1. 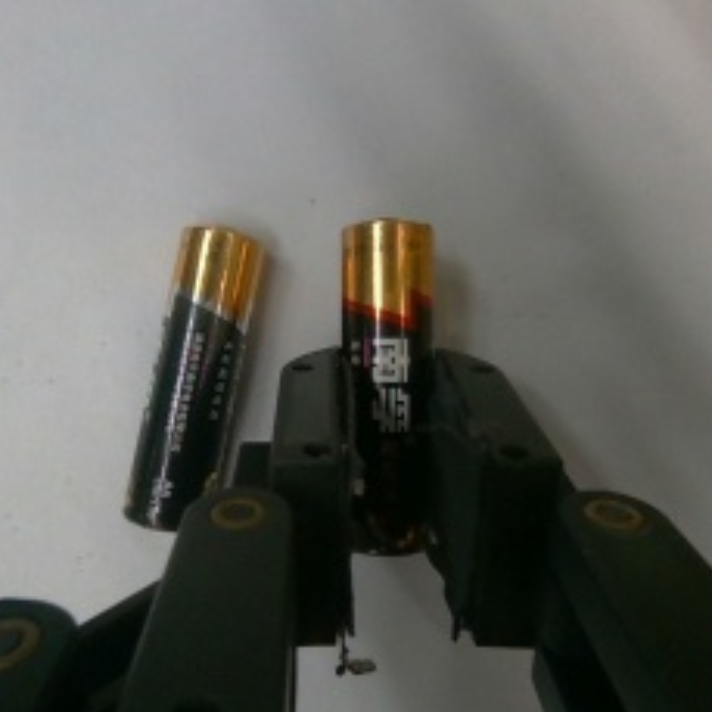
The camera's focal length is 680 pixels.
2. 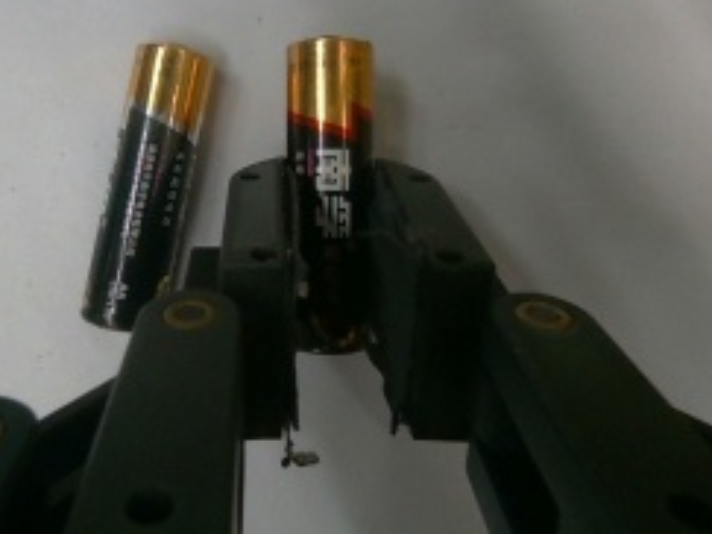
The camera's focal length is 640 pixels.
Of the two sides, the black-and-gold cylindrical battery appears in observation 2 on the left.
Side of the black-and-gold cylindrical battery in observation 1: left.
